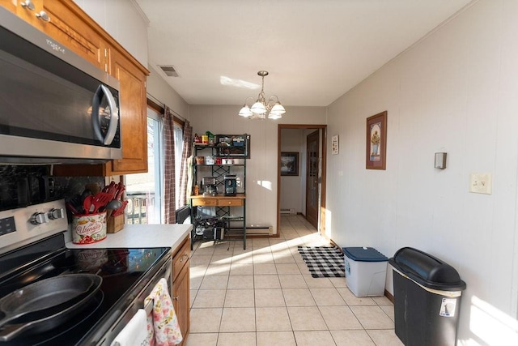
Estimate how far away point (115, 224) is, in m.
1.520
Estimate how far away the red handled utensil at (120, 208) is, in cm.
153.7
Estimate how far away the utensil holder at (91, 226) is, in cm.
129.9
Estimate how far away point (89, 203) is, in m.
1.293
